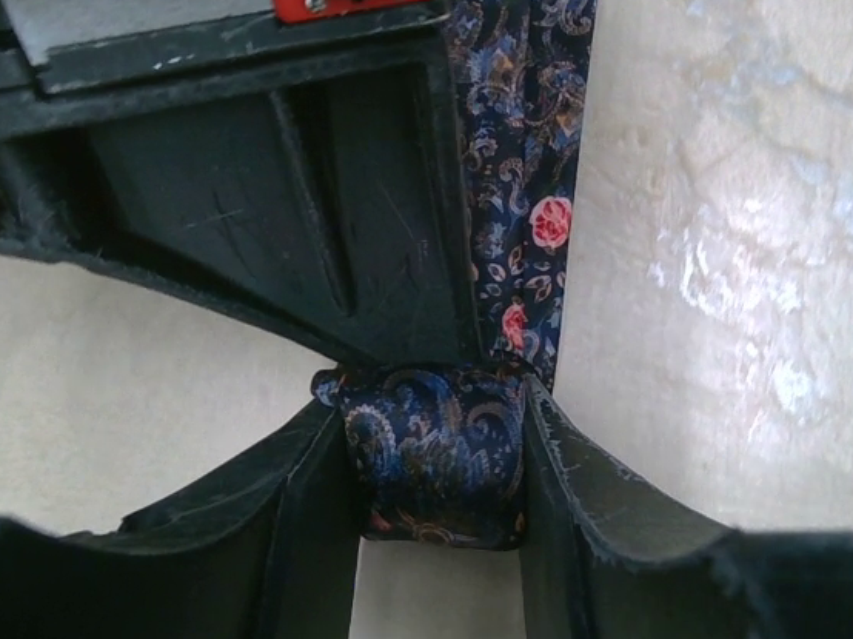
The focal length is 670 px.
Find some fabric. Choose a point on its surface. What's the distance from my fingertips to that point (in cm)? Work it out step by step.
Where the fingertips would meet: pixel (441, 388), depth ≈ 14.8 cm
Fabric: pixel (431, 414), depth ≈ 12.4 cm
Forward = object depth - fingertip depth = 12.4 - 14.8 = -2.4 cm
Right of the fingertips ≈ -0.1 cm
Down from the fingertips ≈ 0.1 cm
Distance = sqrt(forward^2 + right^2 + down^2) = sqrt((-2.4)^2 + (-0.1)^2 + 0.1^2) = 2.4 cm
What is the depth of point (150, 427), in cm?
16.1
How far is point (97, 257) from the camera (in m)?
0.099
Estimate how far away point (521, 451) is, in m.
0.125
